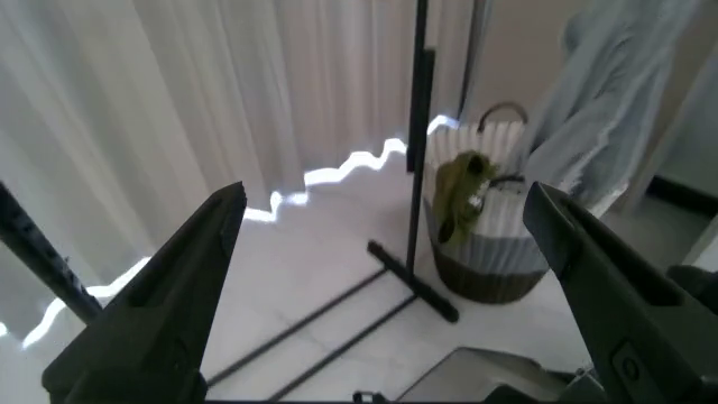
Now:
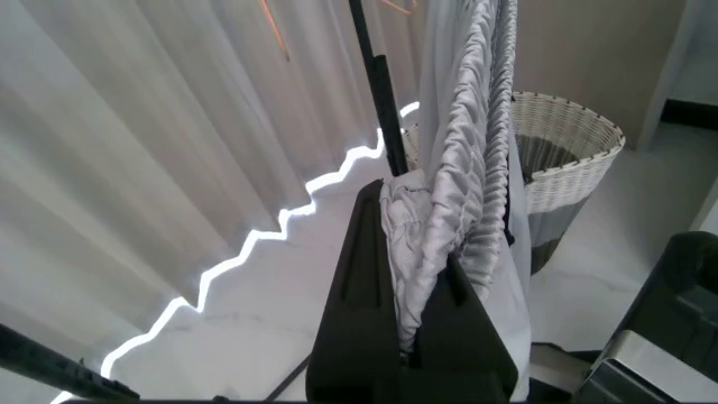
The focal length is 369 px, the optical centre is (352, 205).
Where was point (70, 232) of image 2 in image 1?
[62, 152]
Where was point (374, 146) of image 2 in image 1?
[378, 155]
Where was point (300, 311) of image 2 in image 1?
[274, 293]
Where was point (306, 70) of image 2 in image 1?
[336, 62]
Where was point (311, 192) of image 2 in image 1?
[307, 184]
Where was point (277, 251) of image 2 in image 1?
[263, 232]
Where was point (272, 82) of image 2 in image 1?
[302, 64]
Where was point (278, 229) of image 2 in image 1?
[269, 210]
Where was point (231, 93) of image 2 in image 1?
[262, 62]
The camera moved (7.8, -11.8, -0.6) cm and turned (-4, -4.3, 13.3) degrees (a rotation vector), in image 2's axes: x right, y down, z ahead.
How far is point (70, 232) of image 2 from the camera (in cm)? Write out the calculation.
Same point in image 1: (62, 152)
Lens distortion: small
With the camera's turn undone = (62, 152) rotated by (4, 4.3, -13.3) degrees = (96, 191)
Parallax in y = 191 - 232 = -41 px
Pixels from centre = 191 - 205 = -14 px
Depth = (focal length * move down - pixels from centre * move ahead) / parallax = (369 * (-11.8) - (-14) * (-0.6)) / (-41) = (-4354.2 - 8.4) / (-41) = -4362.6 / (-41) = 106.4 cm
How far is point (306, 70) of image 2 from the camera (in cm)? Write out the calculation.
Same point in image 1: (336, 62)
Lens distortion: small
With the camera's turn undone = (336, 62) rotated by (4, 4.3, -13.3) degrees = (327, 37)
Parallax in y = 37 - 70 = -33 px
Pixels from centre = 37 - 205 = -168 px
Depth = (focal length * move down - pixels from centre * move ahead) / parallax = (369 * (-11.8) - (-168) * (-0.6)) / (-33) = (-4354.2 - 100.8) / (-33) = -4455 / (-33) = 135.0 cm
